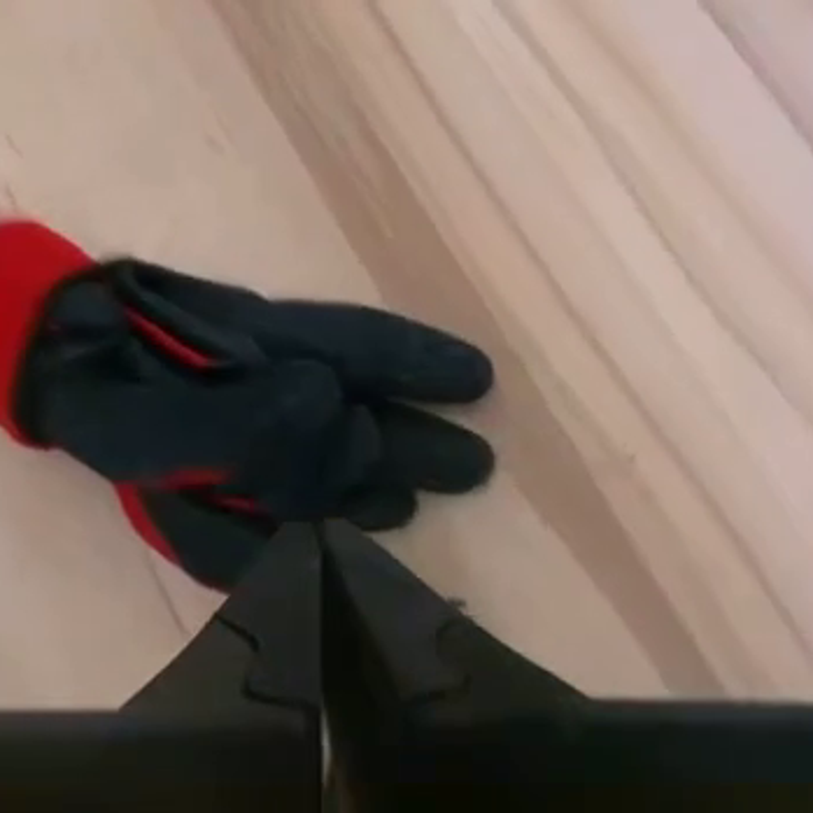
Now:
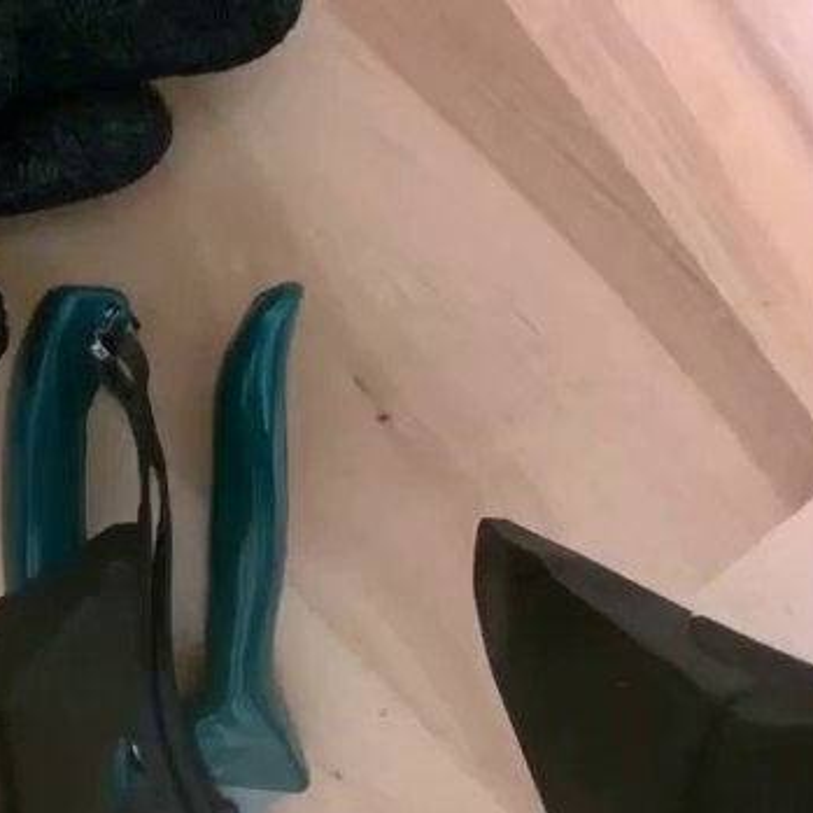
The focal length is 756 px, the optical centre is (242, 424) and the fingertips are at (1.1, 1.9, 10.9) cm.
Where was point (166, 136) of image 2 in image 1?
[418, 513]
